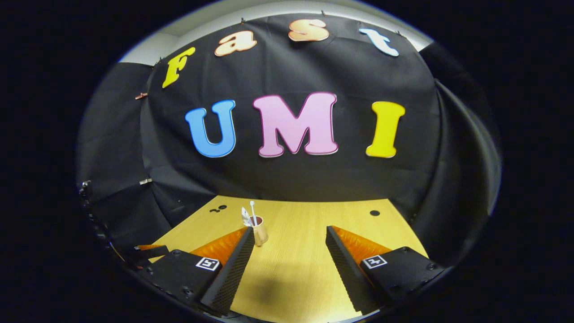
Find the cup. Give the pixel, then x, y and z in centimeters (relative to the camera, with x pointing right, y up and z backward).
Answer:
(259, 231), at (-10.2, -27.4, -47.2)

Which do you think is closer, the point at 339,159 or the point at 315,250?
the point at 315,250

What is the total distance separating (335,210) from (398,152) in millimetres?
464

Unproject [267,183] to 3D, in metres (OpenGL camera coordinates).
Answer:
(-0.105, -0.107, -0.751)

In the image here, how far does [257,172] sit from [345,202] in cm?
51.5

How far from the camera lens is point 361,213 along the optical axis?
2.017ft

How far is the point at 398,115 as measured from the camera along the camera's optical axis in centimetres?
48.2

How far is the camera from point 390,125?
512mm

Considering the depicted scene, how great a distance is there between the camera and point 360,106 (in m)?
0.51

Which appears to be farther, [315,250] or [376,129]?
[376,129]

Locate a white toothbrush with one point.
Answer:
(253, 215)

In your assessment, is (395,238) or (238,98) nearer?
(395,238)

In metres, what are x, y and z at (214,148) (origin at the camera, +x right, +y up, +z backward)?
(-0.383, 0.099, -0.682)

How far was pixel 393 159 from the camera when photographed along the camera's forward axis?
1.878 feet

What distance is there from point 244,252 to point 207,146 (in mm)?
726

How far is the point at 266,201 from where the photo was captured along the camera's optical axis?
83.9 cm

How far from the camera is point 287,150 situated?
0.65 metres

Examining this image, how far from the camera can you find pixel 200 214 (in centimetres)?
67.3

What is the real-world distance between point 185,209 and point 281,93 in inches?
41.11
